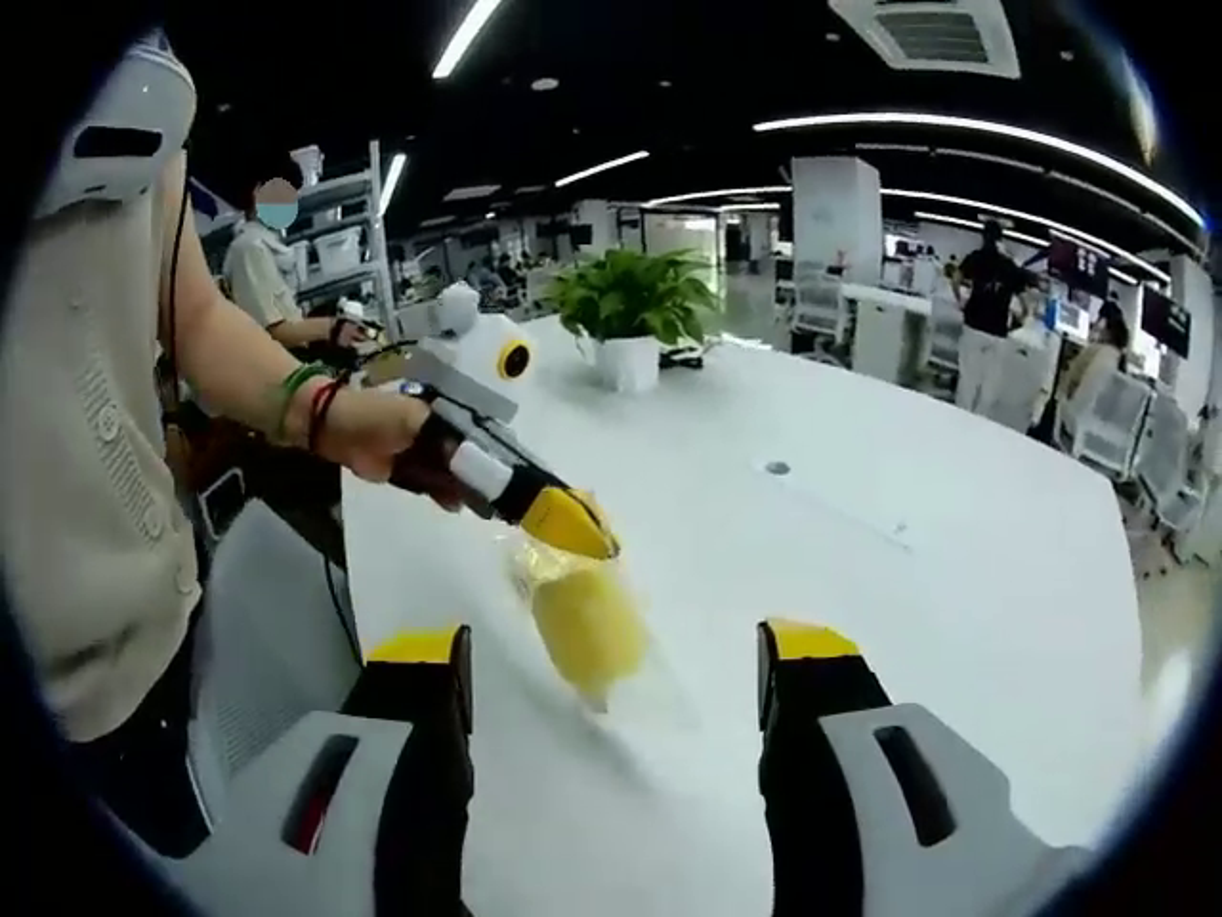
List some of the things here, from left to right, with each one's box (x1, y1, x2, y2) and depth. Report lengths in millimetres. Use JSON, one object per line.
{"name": "green bracelet", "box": [277, 363, 332, 441], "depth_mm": 233}
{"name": "metal shelf rack", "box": [286, 139, 393, 327], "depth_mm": 1656}
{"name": "red bracelet", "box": [307, 380, 342, 451], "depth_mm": 233}
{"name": "black computer monitor", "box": [460, 225, 498, 248], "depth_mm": 5376}
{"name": "black computer monitor", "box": [537, 222, 571, 239], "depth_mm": 5645}
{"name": "green potted plant", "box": [546, 250, 720, 392], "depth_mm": 793}
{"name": "gray mesh chair", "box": [792, 262, 846, 342], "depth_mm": 2924}
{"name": "gray mesh chair", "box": [928, 296, 964, 373], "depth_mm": 2059}

